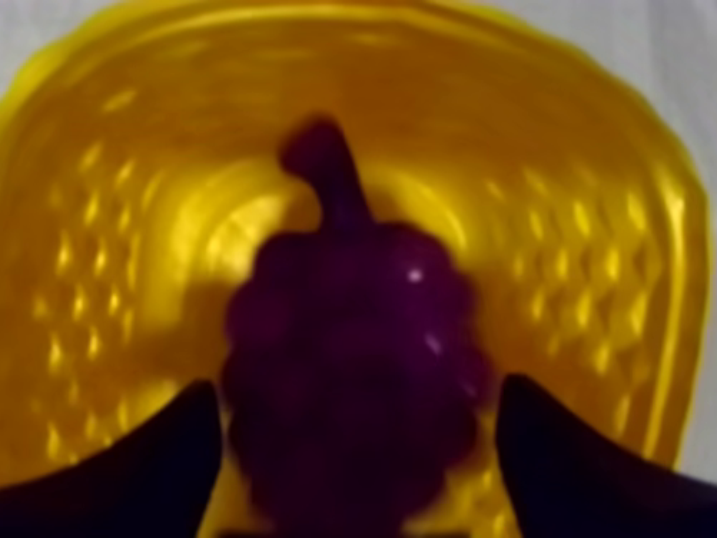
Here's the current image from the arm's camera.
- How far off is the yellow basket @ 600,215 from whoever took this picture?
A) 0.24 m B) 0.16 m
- B) 0.16 m
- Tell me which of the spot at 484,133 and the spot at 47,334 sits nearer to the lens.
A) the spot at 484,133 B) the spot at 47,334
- B) the spot at 47,334
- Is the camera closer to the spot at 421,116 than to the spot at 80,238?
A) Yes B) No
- B) No
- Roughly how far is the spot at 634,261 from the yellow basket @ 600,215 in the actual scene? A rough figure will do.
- 0.02 m
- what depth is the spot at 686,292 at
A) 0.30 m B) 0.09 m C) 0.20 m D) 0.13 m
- D) 0.13 m
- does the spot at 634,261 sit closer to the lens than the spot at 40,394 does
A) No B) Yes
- A) No
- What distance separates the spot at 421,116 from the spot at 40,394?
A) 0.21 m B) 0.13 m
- B) 0.13 m
